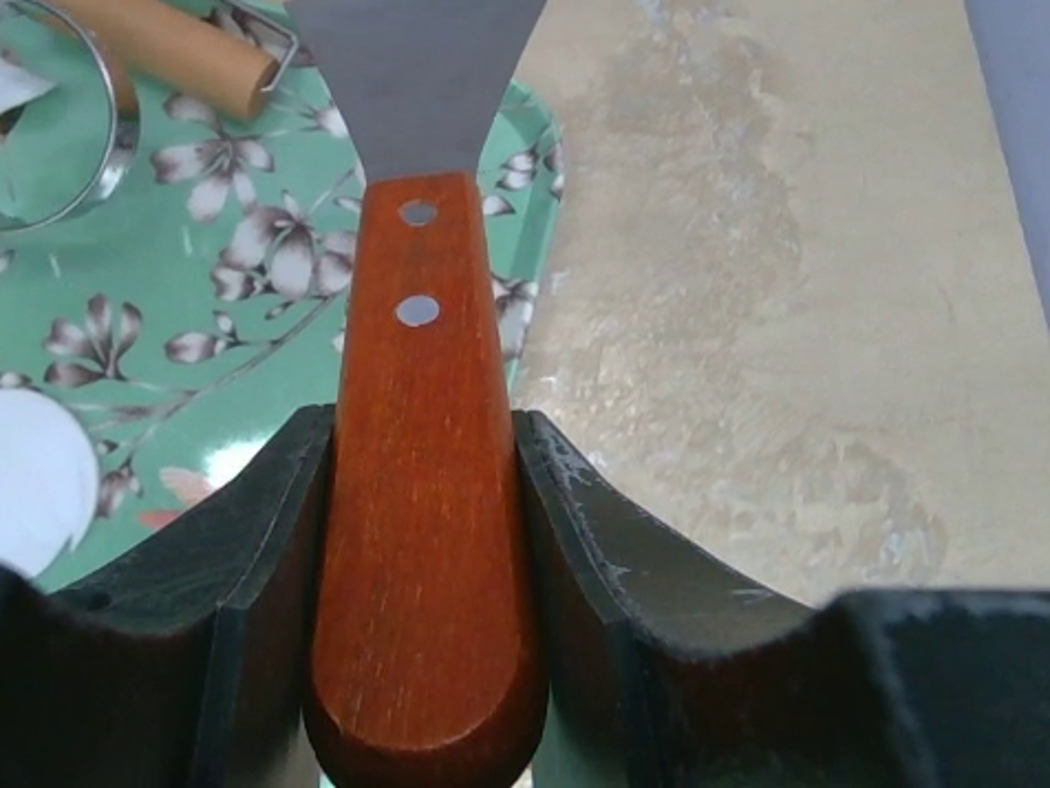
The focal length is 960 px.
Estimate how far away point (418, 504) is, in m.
0.117
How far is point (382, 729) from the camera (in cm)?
9.2
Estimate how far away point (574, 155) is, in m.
0.425
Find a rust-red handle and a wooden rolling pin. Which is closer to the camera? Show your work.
Rust-red handle: at (426, 705), depth ≈ 9.4 cm
Wooden rolling pin: at (146, 36), depth ≈ 38.9 cm
Comparison: 9.4 < 38.9
Answer: rust-red handle
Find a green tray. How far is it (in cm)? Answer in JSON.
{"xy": [153, 312], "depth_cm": 39.4}
